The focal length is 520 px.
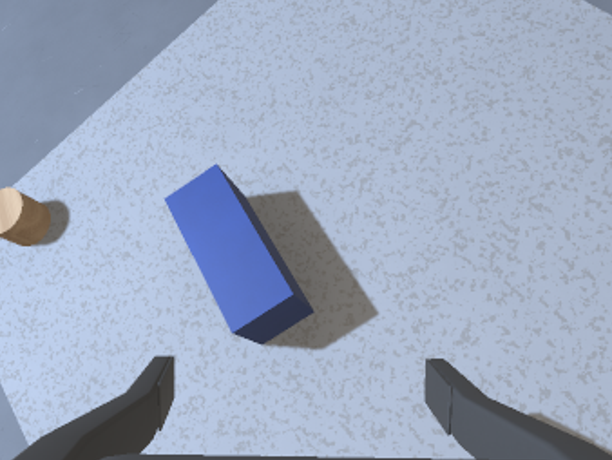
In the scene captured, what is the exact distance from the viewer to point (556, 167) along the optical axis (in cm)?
29.6

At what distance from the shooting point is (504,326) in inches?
10.86

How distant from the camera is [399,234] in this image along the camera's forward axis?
30.3 centimetres

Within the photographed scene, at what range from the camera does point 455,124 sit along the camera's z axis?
1.040ft

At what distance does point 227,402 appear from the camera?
0.294 m

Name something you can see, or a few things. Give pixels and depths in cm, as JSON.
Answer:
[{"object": "block", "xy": [238, 258], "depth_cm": 26.6}, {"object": "cylinder", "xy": [15, 218], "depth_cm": 33.4}]

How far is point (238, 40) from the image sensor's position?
1.233 feet

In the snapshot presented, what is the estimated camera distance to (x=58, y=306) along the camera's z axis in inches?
13.34

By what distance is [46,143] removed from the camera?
1.275ft
